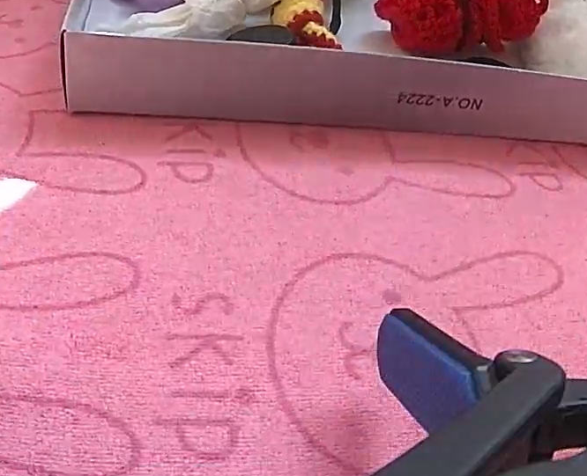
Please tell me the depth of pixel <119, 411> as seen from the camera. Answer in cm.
Estimated at 15.6 centimeters.
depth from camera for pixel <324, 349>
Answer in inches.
Roughly 7.1 inches.
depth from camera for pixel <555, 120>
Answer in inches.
The camera is 10.6 inches from pixel <555, 120>.
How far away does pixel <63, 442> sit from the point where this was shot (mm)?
Approximately 146 millimeters.
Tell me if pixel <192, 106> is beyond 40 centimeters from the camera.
no
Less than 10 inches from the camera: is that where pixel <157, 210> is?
yes
